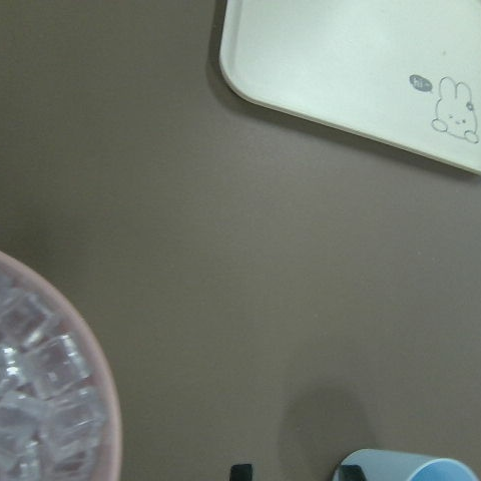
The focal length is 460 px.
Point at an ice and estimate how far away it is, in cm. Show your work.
Location: (57, 363)
Edge pixels: (32, 379), (79, 352)
Span in the image = sqrt((79 - 32)**2 + (379 - 352)**2) = 54 px
Physical span ~ 2.4 cm
Distance from the camera = focal length * physical span / span in the image = 460 * 2.4 / 54 = 20.4 cm
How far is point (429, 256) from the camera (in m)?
0.417
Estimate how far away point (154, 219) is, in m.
0.326
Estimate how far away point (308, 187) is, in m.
0.381
